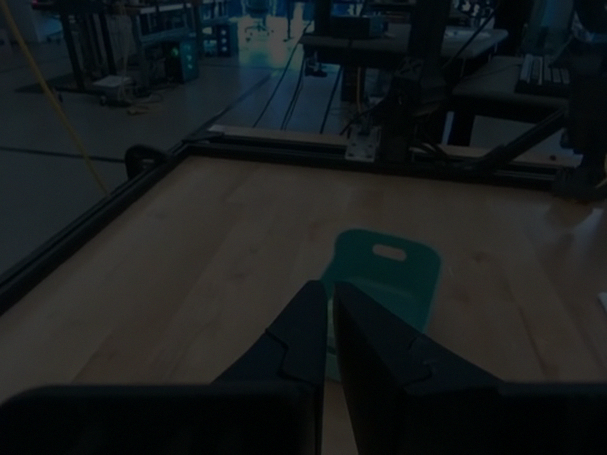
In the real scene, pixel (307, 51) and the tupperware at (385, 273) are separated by 3.0 ft, point to point.
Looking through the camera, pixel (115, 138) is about 10.3 ft away.
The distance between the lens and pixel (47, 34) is 17.2 ft.
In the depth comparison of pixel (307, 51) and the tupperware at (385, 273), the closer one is the tupperware at (385, 273).
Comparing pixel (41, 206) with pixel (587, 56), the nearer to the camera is pixel (587, 56).
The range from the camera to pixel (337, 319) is 0.3 ft.
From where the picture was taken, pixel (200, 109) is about 12.6 ft away.
